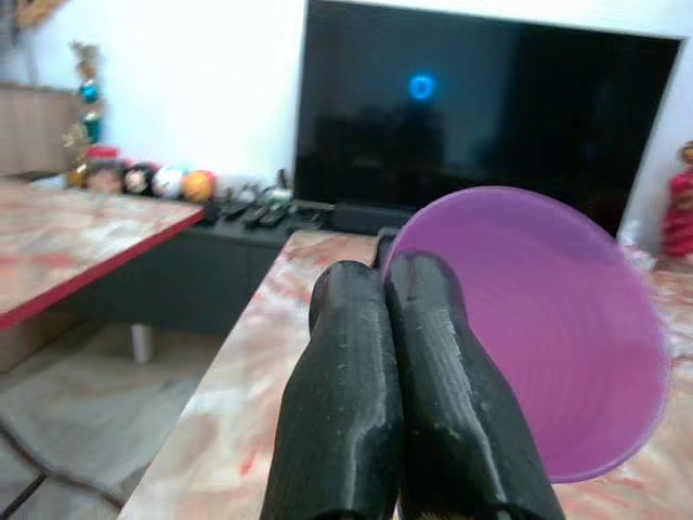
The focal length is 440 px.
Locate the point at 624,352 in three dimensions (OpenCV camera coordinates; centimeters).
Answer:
(7.5, 2.7, 11.9)

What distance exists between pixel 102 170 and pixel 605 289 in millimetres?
1618

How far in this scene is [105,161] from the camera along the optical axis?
143.2cm

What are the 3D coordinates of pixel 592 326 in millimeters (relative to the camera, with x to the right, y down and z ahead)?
(71, 21, 127)

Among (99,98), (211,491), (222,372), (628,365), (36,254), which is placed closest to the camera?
(628,365)

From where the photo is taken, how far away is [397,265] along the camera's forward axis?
99mm

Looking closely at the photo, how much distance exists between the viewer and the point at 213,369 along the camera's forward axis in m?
0.379

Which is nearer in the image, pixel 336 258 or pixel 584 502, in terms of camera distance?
pixel 584 502

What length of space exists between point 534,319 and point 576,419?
1.25 inches

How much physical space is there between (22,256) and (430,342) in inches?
26.14

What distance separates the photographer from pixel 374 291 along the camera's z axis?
0.086 m

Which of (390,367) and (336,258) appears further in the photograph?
(336,258)

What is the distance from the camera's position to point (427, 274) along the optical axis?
0.297 ft

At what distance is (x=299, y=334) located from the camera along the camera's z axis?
45.2 cm

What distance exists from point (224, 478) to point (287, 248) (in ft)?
1.519

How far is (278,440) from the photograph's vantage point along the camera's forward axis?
0.200 feet

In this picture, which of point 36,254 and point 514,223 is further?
point 36,254

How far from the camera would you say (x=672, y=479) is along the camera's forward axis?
31.0cm

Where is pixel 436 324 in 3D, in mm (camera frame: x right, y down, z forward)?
(14, 11, 71)

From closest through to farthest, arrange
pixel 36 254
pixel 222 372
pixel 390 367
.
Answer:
1. pixel 390 367
2. pixel 222 372
3. pixel 36 254

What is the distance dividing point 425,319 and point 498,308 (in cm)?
8.0

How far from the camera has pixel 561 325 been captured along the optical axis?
133 millimetres

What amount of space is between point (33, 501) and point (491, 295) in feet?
3.913
